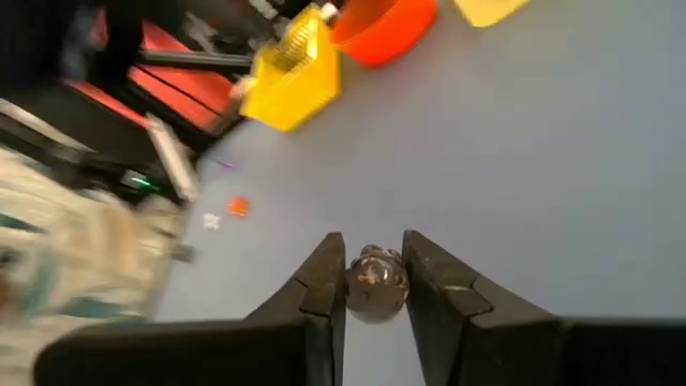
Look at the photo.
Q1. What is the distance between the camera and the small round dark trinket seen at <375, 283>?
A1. 8.9 cm

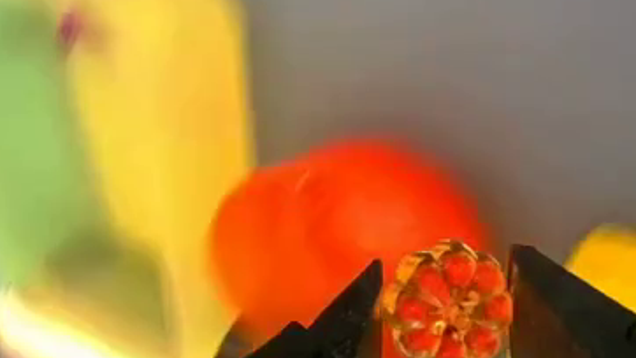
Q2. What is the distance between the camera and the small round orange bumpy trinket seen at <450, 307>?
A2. 10.1 cm

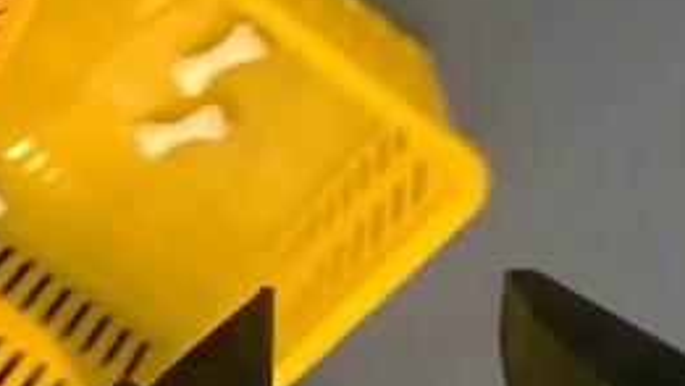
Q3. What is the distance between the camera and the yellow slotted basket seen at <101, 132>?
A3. 22.0 cm

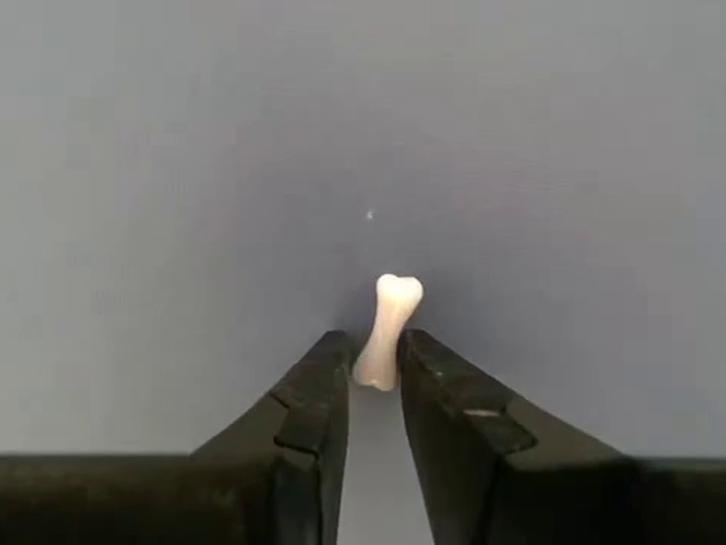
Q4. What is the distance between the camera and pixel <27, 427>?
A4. 11.1 cm

